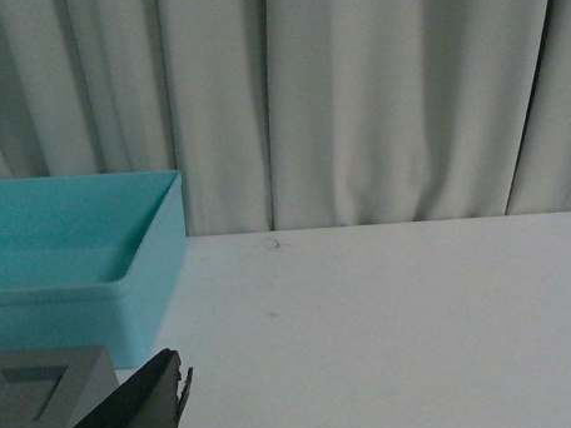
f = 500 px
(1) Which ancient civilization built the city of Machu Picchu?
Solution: The Inca built Machu Picchu in the 15th century.
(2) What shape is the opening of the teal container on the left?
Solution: The part of the opening that's in view looks rectangular, with a rounded corner.
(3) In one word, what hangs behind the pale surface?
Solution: Curtain
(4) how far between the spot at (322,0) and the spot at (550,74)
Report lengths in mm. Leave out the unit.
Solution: 282
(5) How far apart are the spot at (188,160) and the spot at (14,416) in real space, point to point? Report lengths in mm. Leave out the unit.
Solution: 345
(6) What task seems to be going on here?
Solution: It isn't clear from this photo alone, though the gripper may be about to pick something up or put something down near the bin.
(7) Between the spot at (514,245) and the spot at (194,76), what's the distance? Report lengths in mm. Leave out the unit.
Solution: 432
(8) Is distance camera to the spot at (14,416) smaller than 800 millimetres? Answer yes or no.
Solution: yes
